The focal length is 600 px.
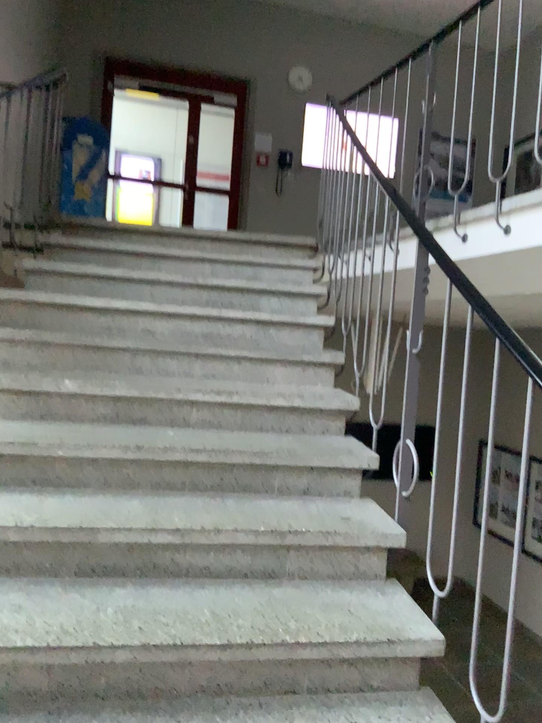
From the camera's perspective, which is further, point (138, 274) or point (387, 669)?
point (138, 274)

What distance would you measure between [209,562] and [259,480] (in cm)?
38

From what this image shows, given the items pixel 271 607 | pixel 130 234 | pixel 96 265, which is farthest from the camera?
pixel 130 234

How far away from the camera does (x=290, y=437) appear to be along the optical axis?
2.22 metres

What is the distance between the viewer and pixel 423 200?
9.86 ft

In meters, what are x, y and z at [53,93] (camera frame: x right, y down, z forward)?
(-1.26, -1.52, 3.51)

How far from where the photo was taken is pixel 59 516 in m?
1.74

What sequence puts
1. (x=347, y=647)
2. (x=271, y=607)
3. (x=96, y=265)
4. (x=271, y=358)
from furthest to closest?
(x=96, y=265) > (x=271, y=358) > (x=271, y=607) > (x=347, y=647)

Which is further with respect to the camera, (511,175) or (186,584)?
(511,175)

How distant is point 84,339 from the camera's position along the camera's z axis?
8.76ft

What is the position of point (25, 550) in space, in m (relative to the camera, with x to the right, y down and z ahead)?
(-0.68, 0.55, 1.67)

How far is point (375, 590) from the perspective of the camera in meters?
1.75

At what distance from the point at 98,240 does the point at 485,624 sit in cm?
297

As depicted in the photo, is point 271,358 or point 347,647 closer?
point 347,647

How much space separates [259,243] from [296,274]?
459mm

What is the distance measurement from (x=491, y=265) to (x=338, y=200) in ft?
3.64

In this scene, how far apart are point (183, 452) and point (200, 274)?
1.60 m

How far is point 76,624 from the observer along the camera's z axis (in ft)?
4.73

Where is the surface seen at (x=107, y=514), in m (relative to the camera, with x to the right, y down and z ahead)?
(-0.48, 0.47, 1.78)

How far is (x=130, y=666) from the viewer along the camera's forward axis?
1.42 metres

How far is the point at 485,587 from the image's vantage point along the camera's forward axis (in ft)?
4.80

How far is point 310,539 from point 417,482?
0.39 meters

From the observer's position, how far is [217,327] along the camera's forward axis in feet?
9.38
